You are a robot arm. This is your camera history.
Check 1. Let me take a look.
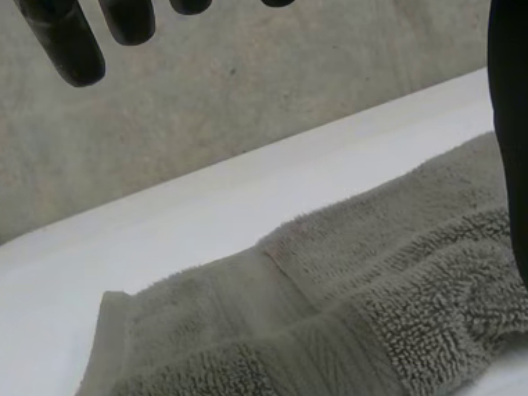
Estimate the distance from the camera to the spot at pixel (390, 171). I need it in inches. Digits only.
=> 17.5
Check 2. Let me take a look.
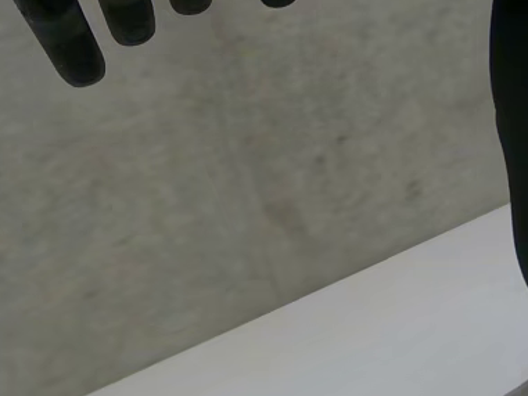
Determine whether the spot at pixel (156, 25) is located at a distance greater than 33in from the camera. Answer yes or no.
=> no
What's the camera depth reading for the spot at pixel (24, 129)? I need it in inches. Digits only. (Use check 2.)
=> 22.9
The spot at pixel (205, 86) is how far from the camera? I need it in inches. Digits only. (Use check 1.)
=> 26.4
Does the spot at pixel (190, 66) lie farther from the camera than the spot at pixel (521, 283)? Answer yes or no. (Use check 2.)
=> yes
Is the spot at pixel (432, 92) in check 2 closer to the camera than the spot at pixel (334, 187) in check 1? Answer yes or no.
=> no
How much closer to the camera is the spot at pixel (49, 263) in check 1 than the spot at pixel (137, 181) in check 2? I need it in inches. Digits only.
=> 3.2
